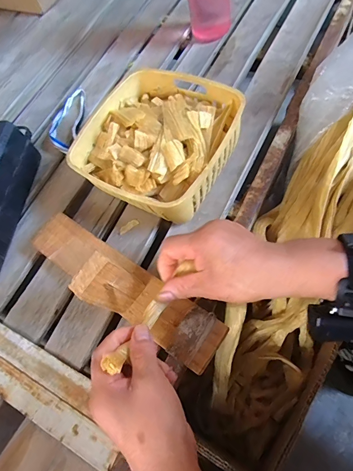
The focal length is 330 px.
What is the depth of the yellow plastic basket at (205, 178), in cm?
43.2
